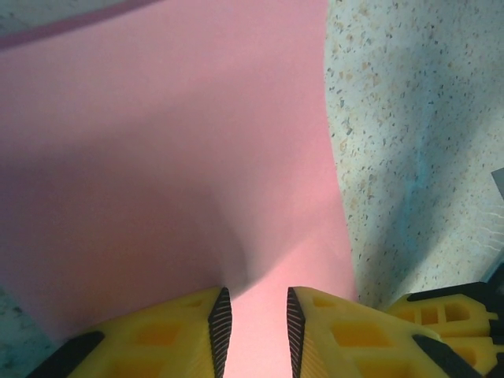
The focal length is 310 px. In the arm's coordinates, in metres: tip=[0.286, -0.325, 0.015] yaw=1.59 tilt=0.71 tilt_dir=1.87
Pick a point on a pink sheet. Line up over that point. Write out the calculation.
Pink sheet: pixel (167, 165)
Going straight down, the gripper lands at: (243, 291)
Offset right in the picture ~ -0.022 m
Offset up in the picture ~ 0.044 m
Picture right, in the arm's axes = (cos(yaw), sin(yaw)) = (cos(1.59), sin(1.59)) = (-0.019, 1.000)
Picture up, in the arm's axes = (-sin(yaw), cos(yaw)) = (-1.000, -0.019)
Move = offset right * picture right + offset up * picture up = -0.022 * (-0.019, 1.000) + 0.044 * (-1.000, -0.019) = (-0.044, -0.023) m
Target = tip + move = (0.286, -0.325) + (-0.044, -0.023) = (0.242, -0.348) m
Length of the move = sqrt((-0.044)**2 + (-0.023)**2) = 0.050 m
Lined up before the move (within 0.02 m)? 0.050 >= 0.02, so no
